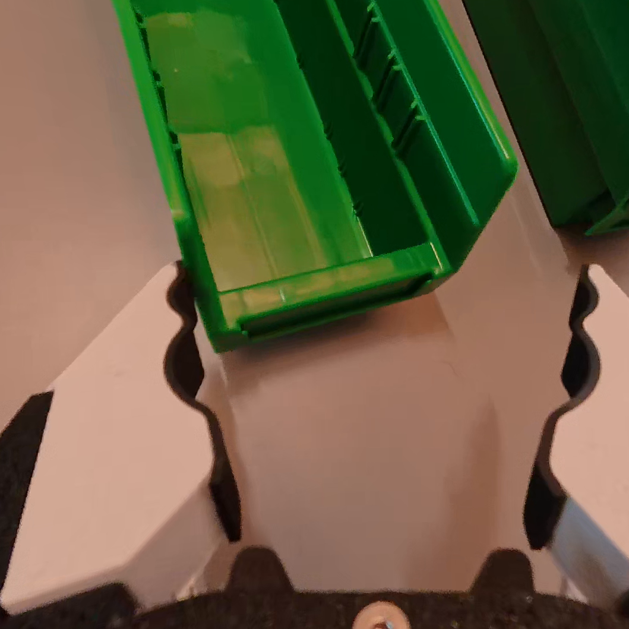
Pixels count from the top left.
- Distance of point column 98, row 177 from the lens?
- 23.0 centimeters or so.
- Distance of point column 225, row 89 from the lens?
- 25.3 centimeters or so.
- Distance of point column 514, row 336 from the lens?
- 23.8 centimeters or so.
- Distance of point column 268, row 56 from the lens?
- 26.4 centimeters or so.
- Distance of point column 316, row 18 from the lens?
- 23.0 centimeters or so.
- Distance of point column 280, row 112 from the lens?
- 25.4 centimeters or so.
